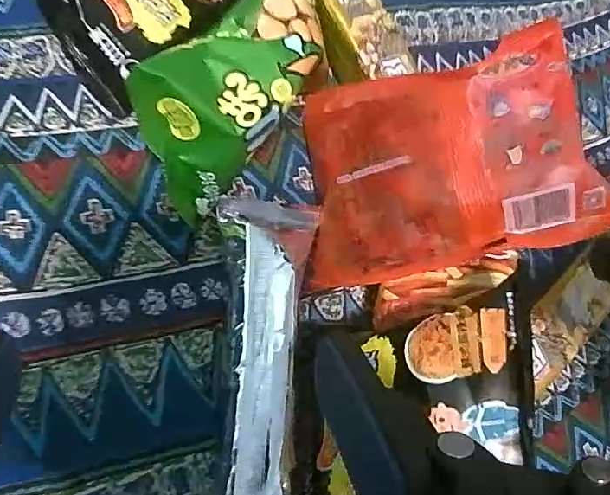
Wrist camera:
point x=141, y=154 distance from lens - 9.1 inches
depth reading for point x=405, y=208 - 8.9 inches
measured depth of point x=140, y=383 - 7.9 inches
